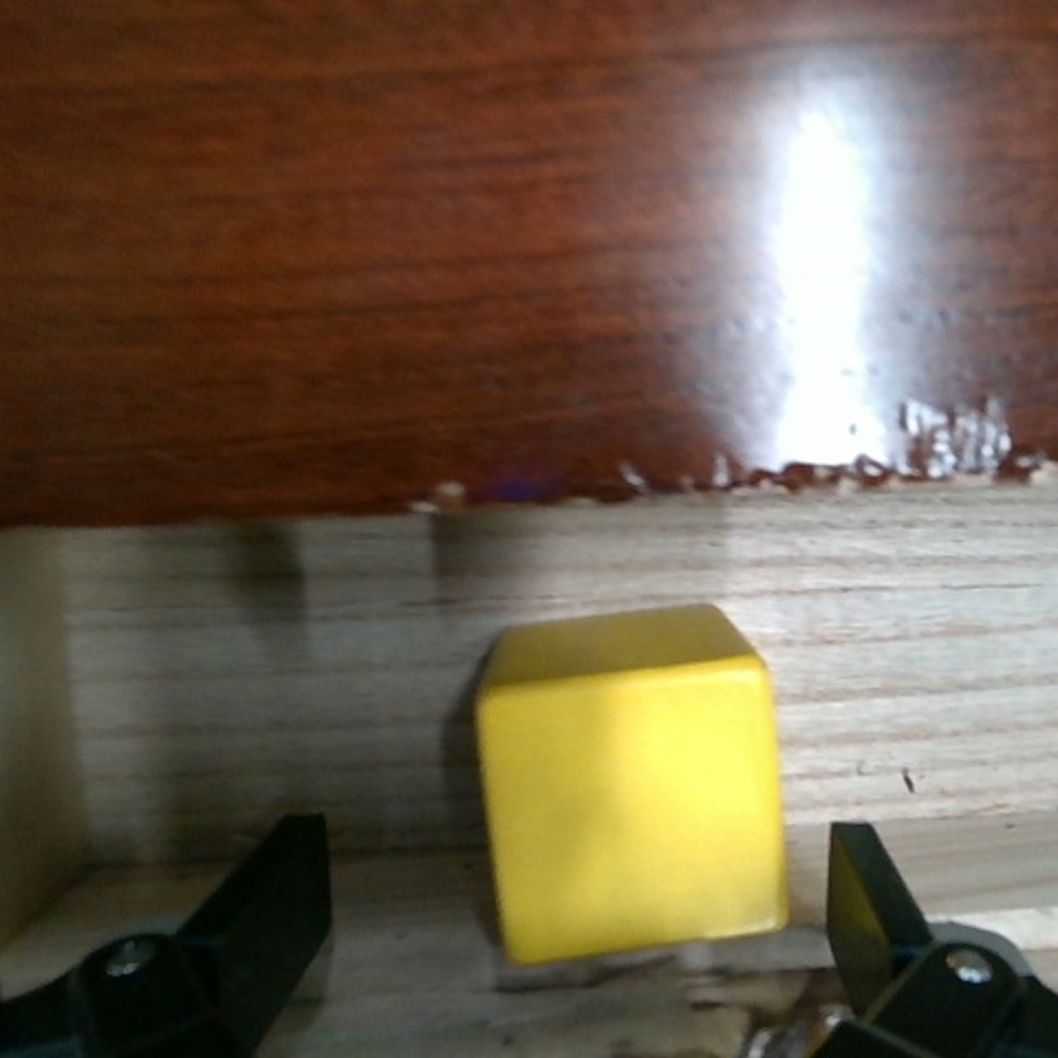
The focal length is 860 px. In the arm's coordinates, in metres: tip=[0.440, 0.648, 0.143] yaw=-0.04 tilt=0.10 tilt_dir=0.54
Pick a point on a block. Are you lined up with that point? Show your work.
Block: pixel (629, 739)
Where the gripper would land: (586, 842)
Error right in the picture ≈ 0.007 m
Error up in the picture ≈ 0.026 m
Picture right, in the arm's axes = (cos(yaw), sin(yaw)) = (cos(-0.04), sin(-0.04)) = (0.999, -0.040)
Picture up, in the arm's axes = (-sin(yaw), cos(yaw)) = (0.040, 0.999)
Move = error right × picture right + error up × picture up = 0.007 × (0.999, -0.040) + 0.026 × (0.040, 0.999) = (0.008, 0.026) m
Target = tip + move = (0.440, 0.648) + (0.008, 0.026) = (0.448, 0.674) m
Distance to move = √(0.008² + 0.026²) = 0.027 m
Lined up (within 0.02 m)? 0.027 ≥ 0.02, so no
